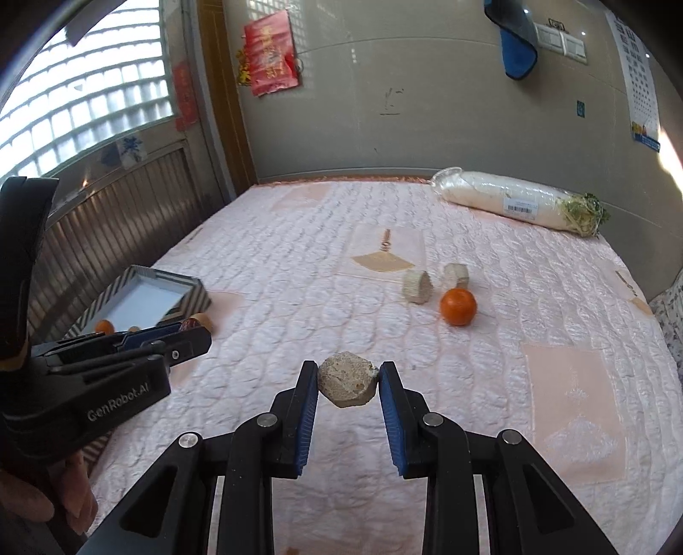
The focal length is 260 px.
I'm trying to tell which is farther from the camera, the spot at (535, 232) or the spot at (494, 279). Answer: The spot at (535, 232)
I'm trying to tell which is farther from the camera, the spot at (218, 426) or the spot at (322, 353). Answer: The spot at (322, 353)
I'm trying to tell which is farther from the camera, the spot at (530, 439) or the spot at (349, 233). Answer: The spot at (349, 233)
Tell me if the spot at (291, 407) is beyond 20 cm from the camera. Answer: No
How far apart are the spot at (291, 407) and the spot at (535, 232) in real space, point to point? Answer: Approx. 43 cm
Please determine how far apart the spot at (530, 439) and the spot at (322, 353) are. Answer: Approx. 18 cm
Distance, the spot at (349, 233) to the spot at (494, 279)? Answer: Approx. 21 cm
